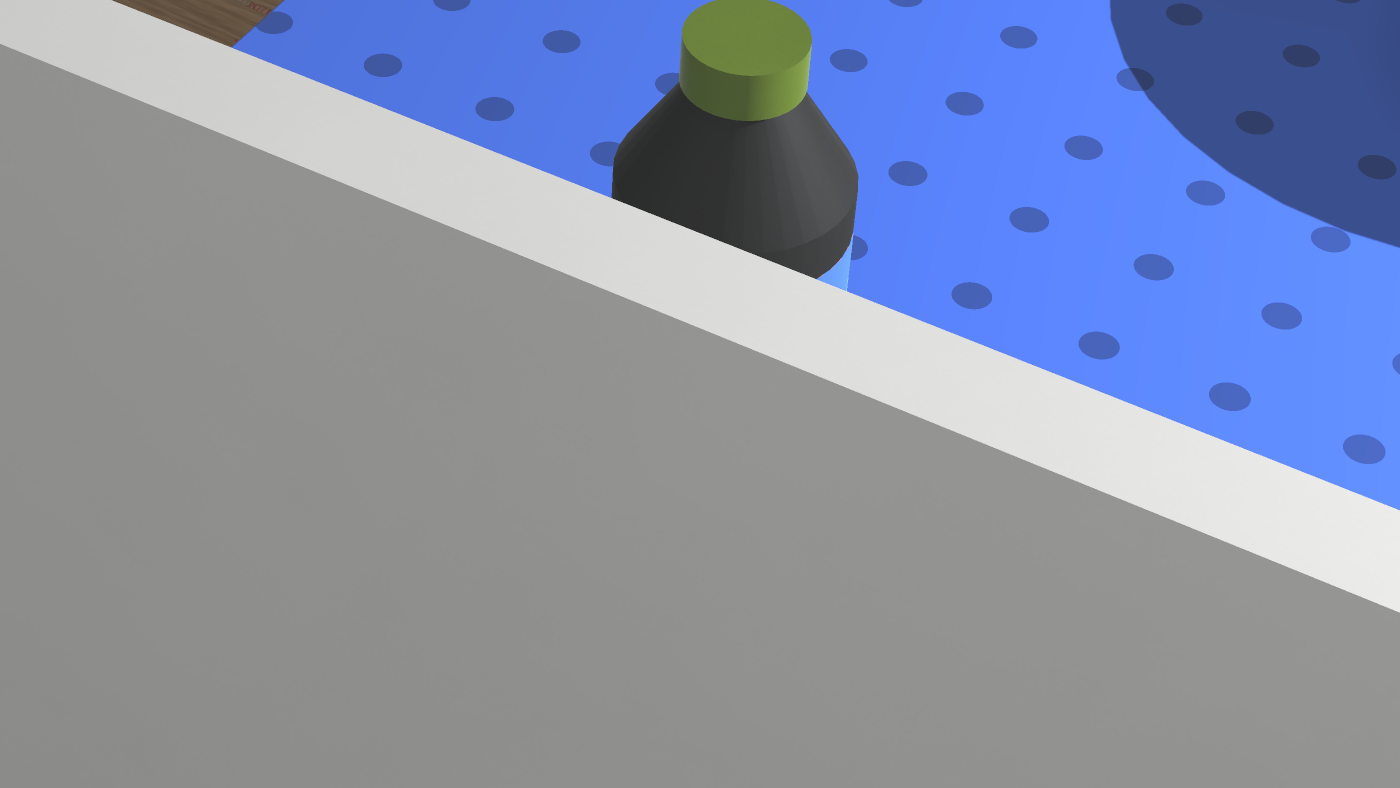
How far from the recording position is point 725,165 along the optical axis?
76.3cm

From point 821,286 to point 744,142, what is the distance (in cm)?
24.2

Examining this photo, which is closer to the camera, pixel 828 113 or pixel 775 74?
pixel 775 74

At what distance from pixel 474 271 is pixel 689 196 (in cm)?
23.8

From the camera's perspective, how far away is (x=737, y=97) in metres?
0.754

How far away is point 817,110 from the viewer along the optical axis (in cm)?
77.9

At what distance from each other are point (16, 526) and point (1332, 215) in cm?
43.5

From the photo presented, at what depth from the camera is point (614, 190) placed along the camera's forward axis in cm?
78.4

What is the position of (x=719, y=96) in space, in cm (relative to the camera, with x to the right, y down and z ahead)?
(0.4, -6.8, 75.5)

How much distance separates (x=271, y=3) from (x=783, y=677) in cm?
169.4

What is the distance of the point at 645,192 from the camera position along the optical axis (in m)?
0.773

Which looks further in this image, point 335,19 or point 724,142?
point 335,19

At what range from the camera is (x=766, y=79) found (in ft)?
2.463

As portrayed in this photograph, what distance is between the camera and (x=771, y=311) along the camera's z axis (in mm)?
518

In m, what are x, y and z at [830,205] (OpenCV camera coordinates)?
(0.031, -0.044, 0.775)

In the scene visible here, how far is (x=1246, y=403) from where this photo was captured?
2.876ft

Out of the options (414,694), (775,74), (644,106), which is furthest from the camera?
(644,106)

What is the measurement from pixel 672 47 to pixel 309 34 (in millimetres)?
106

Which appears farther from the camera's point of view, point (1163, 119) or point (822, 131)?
point (1163, 119)

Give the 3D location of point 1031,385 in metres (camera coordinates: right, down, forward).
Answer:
(0.051, -0.001, 0.509)

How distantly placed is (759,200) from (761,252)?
1.2 centimetres

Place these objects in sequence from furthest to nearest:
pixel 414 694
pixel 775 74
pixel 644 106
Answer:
pixel 644 106 > pixel 775 74 > pixel 414 694

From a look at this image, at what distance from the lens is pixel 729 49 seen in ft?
2.480
